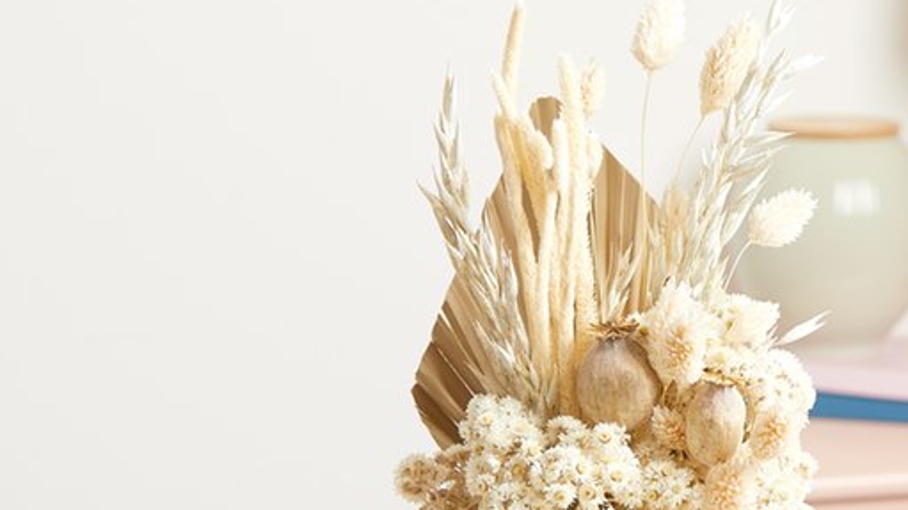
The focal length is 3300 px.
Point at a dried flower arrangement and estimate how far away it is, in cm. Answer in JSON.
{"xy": [617, 386], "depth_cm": 138.7}
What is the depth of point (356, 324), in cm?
305.6
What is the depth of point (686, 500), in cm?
139.3
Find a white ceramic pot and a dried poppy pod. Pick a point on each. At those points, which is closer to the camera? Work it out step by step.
White ceramic pot: pixel (846, 230), depth ≈ 307.1 cm
Dried poppy pod: pixel (615, 382), depth ≈ 138.7 cm
Comparison: 138.7 < 307.1
Closer to the camera: dried poppy pod
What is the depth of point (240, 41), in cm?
290.7
